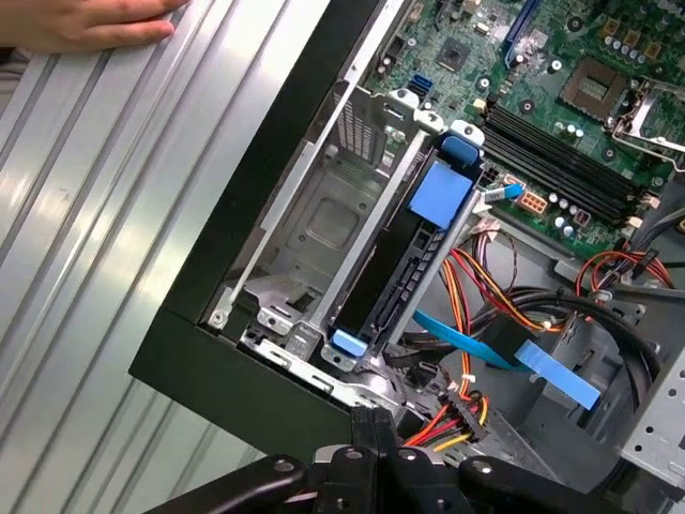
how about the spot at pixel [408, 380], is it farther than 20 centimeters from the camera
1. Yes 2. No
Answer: 1. Yes
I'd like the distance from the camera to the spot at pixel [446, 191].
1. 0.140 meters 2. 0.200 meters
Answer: 2. 0.200 meters
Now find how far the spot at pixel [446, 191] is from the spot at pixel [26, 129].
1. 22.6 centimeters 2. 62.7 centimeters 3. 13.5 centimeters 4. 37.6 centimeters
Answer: 4. 37.6 centimeters
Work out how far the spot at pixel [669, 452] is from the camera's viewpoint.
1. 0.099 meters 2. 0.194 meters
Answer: 2. 0.194 meters
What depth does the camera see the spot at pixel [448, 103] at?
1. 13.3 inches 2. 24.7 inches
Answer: 1. 13.3 inches
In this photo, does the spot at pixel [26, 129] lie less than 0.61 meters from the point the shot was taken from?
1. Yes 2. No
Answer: 1. Yes
